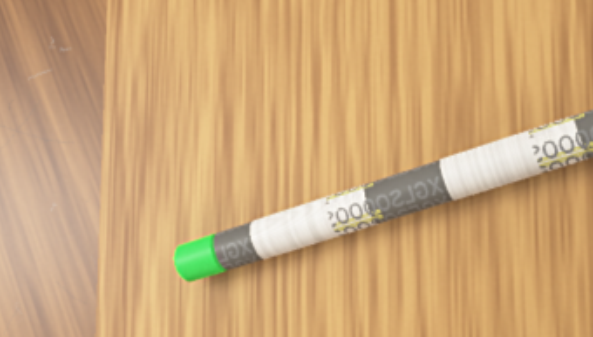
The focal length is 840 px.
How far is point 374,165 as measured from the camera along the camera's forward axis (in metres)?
0.214

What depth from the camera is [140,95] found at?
0.242 metres

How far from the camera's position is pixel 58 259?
0.246 metres

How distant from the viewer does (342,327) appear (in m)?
0.212

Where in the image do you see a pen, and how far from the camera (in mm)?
(419, 189), 199 mm

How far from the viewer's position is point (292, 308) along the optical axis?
21.8 centimetres
